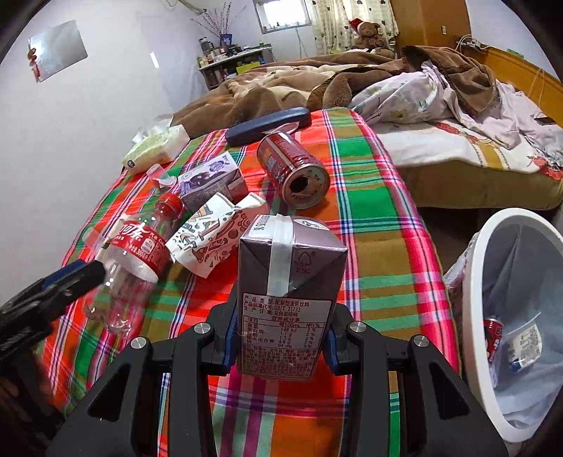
Identify the one closer to the camera: pixel (342, 157) or pixel (157, 296).

It looks like pixel (157, 296) is nearer.

please estimate depth for pixel (301, 361)
I need it in mm. Roughly is fine.

That's 84 mm.

how far apart pixel (301, 361) and pixel (166, 283)
I need it in mm. Roughly is fine.

About 152 mm apart.

